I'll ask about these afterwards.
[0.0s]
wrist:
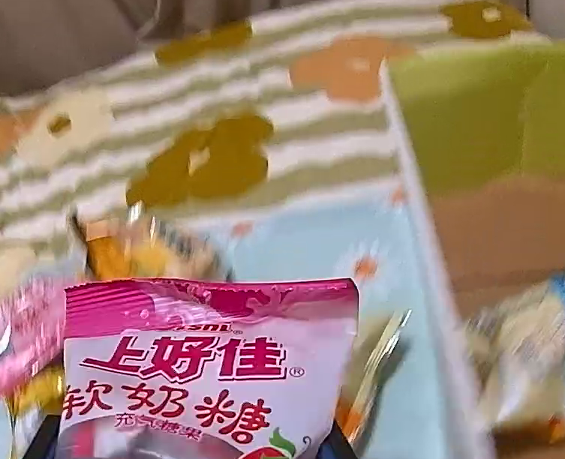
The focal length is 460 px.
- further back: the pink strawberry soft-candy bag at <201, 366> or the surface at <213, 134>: the surface at <213, 134>
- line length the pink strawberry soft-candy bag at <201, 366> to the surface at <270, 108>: 80.9 centimetres
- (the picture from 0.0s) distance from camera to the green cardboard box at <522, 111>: 33.4 centimetres
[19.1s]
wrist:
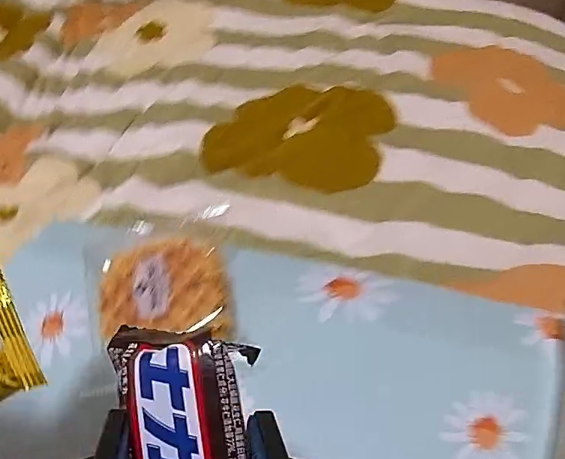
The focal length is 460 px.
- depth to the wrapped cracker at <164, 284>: 25.9 centimetres
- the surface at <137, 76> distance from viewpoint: 80.4 centimetres
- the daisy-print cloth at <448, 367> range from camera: 24.4 centimetres
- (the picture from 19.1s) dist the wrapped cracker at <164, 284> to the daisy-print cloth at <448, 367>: 17.1 centimetres
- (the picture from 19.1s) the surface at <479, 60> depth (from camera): 76.1 centimetres
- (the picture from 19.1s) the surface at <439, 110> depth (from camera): 67.4 centimetres
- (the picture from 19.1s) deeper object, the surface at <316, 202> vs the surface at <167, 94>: the surface at <167, 94>
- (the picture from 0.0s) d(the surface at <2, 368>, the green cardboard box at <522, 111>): 44.8 centimetres
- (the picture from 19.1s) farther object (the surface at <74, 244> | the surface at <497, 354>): the surface at <74, 244>
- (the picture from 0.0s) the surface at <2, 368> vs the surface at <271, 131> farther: the surface at <271, 131>
